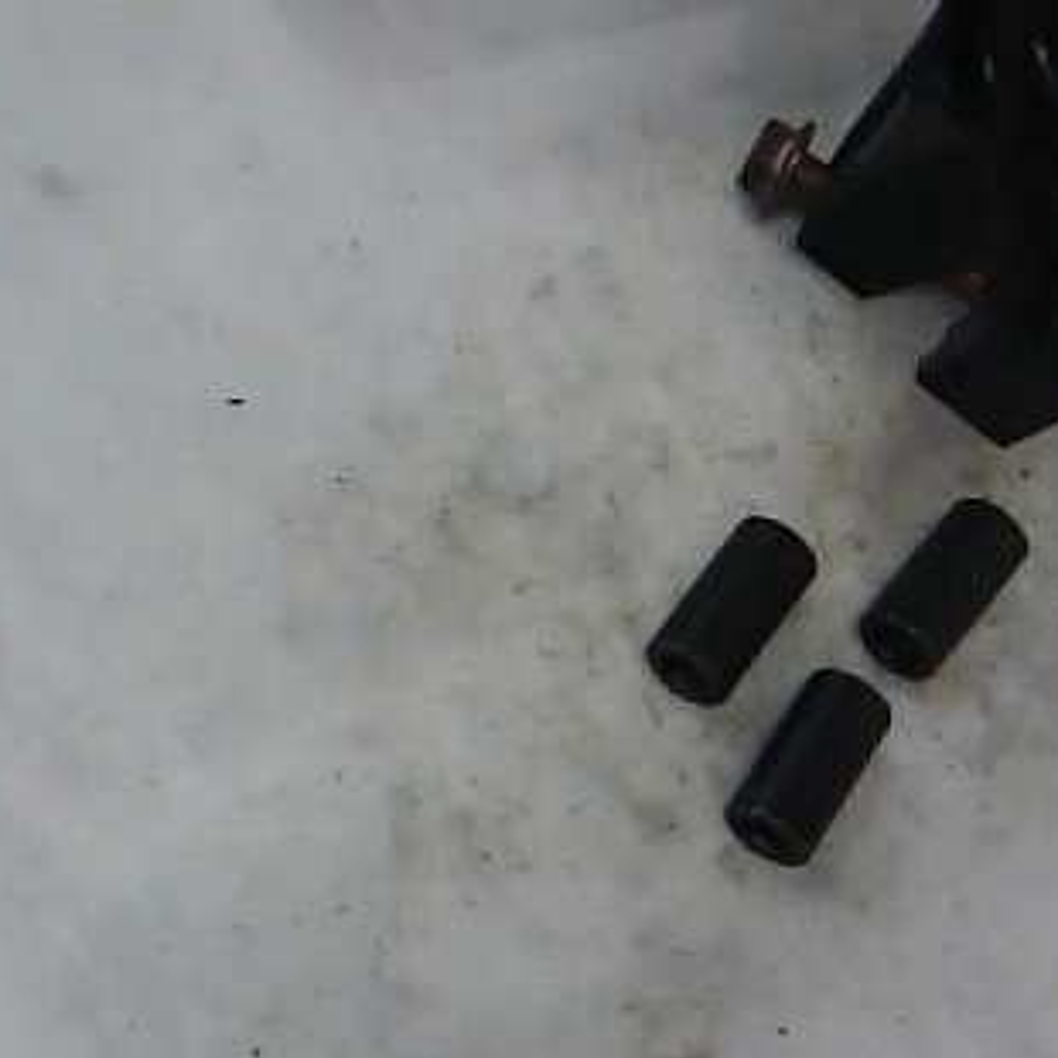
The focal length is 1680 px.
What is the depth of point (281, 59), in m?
0.33
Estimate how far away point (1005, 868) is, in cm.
31.8
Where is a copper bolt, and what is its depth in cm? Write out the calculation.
Location: (786, 172)
Endpoints: (751, 150), (824, 187)
Size in pixels = √((824 − 751)² + (187 − 150)²) = 82 px
True size ≈ 1.7 cm
Distance from the camera = focal length × true size ÷ size in pixels = 1680 × 1.7 ÷ 82 = 34.8 cm
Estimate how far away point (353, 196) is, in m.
0.33
